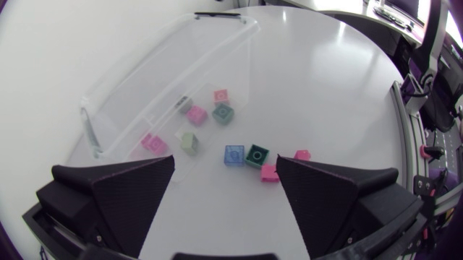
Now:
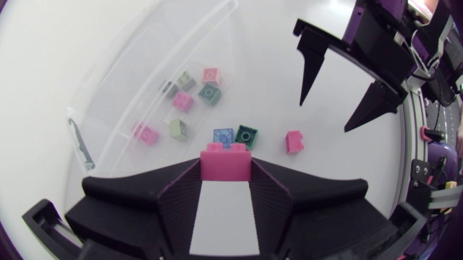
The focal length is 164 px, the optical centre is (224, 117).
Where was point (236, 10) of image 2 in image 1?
[251, 43]
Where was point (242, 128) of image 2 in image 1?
[254, 148]
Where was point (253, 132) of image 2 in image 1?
[265, 152]
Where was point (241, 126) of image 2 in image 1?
[253, 146]
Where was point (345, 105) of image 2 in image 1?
[349, 131]
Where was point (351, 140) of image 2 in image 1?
[356, 162]
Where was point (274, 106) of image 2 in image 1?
[283, 130]
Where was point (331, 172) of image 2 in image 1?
hidden
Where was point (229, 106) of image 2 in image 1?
[241, 127]
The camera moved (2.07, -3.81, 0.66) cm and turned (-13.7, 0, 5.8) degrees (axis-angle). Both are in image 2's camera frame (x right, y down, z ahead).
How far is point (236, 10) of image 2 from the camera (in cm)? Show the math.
Same point in image 1: (251, 43)
Lens distortion: too large to triangulate
Estimated depth ~ 42.0 cm
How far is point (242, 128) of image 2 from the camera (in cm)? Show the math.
Same point in image 1: (254, 148)
Lens distortion: small
Corrected for the turn = (254, 148) rotated by (13.7, 0, -5.8) degrees = (255, 105)
Shift in y = 105 - 128 = -23 px
Pixels from centre = 105 - 117 = -12 px
Depth = (focal length * move down - pixels from centre * move ahead) / shift = (164 * (-3.81) - (-12) * 0.66) / (-23) = (-624.84 - (-7.92)) / (-23) = -616.92 / (-23) = 26.8 cm
